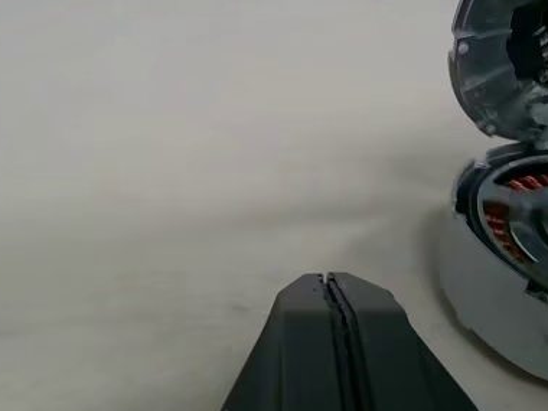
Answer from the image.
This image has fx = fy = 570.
**Checking: how far is the surface at (121, 290) from my camera right now? Round it.**
16 centimetres.

**Estimate how far from the lens the surface at (540, 150) is. Round it.**
16 centimetres.

**Please compute the straight-line distance between the surface at (478, 343) and the surface at (378, 355). Round it.**
8 centimetres.

**Need to know the nearer one: the surface at (532, 31) or the surface at (378, 355).**
The surface at (378, 355).

**What's the straight distance from the surface at (100, 343) over to the surface at (532, 31)? Round it.**
14 centimetres.

